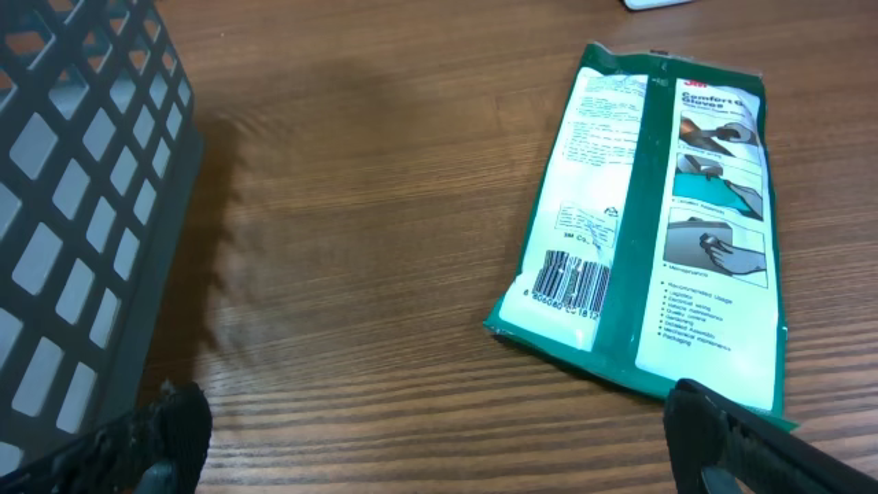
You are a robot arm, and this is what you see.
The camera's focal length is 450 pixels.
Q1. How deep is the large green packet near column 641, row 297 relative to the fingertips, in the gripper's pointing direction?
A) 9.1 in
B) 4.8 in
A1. B)

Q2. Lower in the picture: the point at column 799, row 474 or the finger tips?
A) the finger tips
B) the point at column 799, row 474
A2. B)

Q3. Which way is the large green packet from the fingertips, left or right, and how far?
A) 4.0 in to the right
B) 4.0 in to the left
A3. A)

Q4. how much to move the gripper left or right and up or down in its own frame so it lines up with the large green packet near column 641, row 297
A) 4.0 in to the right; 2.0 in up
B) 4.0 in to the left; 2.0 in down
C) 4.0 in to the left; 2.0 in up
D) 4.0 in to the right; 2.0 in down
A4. D)

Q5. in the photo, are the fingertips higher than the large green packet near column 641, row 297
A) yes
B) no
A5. B)

